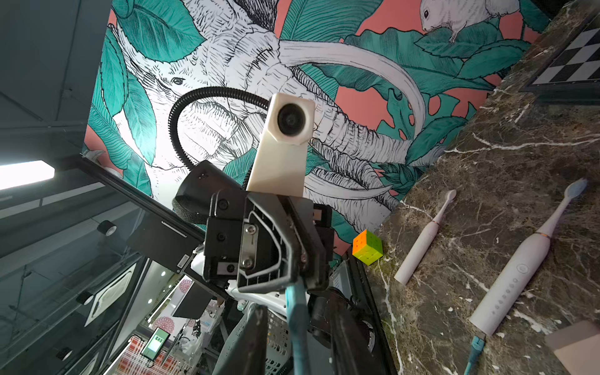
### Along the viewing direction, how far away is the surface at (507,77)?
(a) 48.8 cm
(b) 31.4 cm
(a)

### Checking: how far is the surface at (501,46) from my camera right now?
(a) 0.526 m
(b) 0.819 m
(a)

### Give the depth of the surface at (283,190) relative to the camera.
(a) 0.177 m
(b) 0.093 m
(a)

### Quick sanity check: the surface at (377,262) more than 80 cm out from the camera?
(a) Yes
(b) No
(b)

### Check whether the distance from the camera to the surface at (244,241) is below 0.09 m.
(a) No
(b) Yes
(a)

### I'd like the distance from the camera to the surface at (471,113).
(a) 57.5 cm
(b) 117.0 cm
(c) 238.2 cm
(a)

